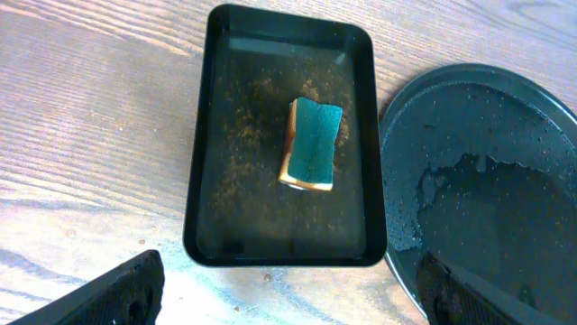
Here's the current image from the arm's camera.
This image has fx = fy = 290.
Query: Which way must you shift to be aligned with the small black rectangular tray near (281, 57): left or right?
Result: left
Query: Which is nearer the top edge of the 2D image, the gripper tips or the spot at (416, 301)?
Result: the gripper tips
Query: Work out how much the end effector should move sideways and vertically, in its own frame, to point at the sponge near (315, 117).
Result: right by 26 mm, down by 20 mm
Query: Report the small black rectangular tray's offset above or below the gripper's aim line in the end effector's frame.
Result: up by 32 mm
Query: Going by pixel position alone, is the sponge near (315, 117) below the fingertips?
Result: no
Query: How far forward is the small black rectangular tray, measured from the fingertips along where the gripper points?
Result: approx. 301 mm
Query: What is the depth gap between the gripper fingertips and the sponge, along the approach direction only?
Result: approx. 225 mm
